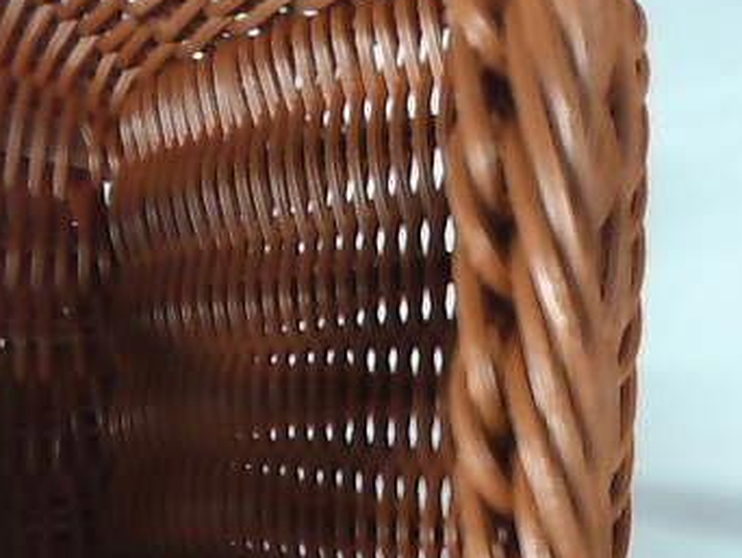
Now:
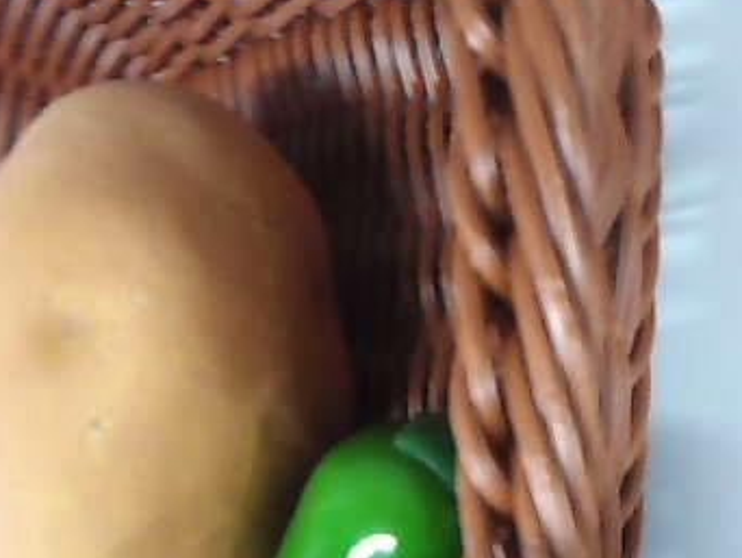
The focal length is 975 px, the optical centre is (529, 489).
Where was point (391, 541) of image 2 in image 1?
hidden
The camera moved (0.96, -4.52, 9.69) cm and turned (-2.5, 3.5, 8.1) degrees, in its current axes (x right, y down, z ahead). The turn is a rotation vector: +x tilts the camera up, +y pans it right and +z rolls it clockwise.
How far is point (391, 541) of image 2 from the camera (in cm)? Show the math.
In image 1: hidden, so can't triangulate
Depth: about 12.5 cm
